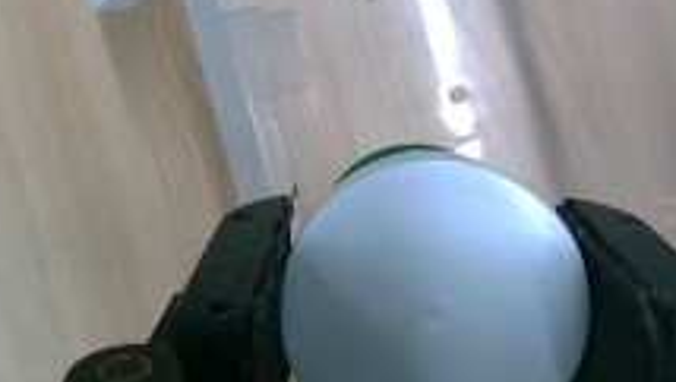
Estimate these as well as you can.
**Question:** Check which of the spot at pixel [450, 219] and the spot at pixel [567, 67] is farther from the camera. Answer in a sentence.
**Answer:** Measured from the camera, the farther of the spot at pixel [450, 219] and the spot at pixel [567, 67] is the spot at pixel [567, 67].

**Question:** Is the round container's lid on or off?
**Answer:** The lid is on.

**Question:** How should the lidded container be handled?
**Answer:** Grip its sides firmly and keep it level.

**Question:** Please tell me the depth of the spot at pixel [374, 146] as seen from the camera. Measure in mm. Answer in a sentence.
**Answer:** Measured from the camera, the spot at pixel [374, 146] is 257 mm away.

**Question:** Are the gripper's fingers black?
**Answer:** Yes, the gripper's fingers are black.

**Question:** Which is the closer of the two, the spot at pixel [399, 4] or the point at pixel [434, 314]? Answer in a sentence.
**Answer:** For the spot at pixel [399, 4] versus the point at pixel [434, 314], closer to the camera is the point at pixel [434, 314].

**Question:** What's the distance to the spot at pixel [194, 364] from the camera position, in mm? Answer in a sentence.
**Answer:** Measured from the camera, the spot at pixel [194, 364] is 73 mm away.

